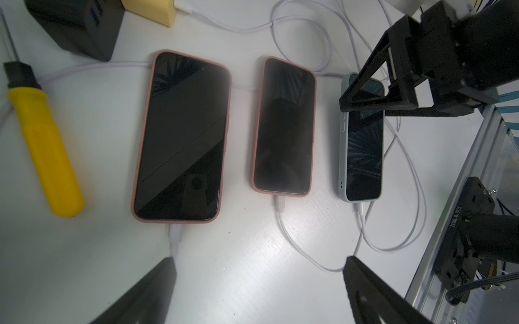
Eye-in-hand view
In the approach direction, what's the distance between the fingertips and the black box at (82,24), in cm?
9.1 cm
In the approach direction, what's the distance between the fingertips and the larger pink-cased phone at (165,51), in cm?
13.4 cm
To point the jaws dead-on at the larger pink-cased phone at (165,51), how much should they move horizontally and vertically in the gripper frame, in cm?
8.8 cm to the left, 9.7 cm up
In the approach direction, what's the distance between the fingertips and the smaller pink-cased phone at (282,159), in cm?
11.9 cm
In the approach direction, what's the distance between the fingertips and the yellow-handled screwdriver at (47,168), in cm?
5.1 cm
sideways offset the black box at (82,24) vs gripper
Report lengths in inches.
4.9 in to the left
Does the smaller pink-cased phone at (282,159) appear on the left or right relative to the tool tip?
right
